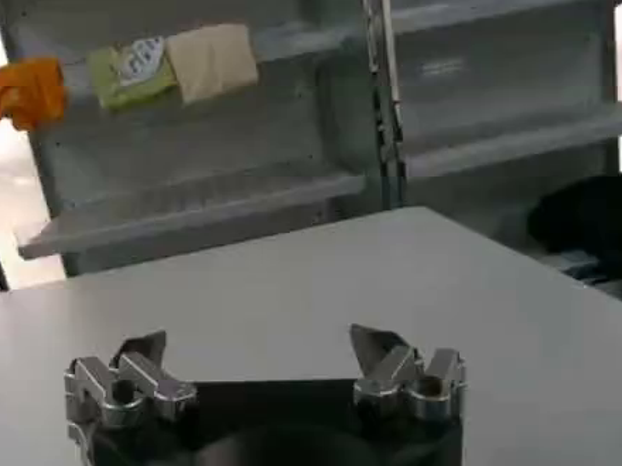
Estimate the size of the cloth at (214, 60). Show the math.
Physical size ~ 18.7 cm
Edge pixels: (175, 70), (252, 51)
Size in pixels = sqrt((252 - 175)**2 + (70 - 51)**2) = 79 px
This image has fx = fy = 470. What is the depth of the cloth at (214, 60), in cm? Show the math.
Distance from the camera = focal length * physical size / size in pixels = 470 * 18.7 / 79 = 111.3 cm
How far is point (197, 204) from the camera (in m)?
1.25
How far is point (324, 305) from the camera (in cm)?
43.4
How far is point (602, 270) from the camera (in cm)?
122.9
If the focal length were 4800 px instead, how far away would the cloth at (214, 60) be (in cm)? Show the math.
Distance from the camera = focal length * physical size / size in pixels = 4800 * 18.7 / 79 = 1136.2 cm
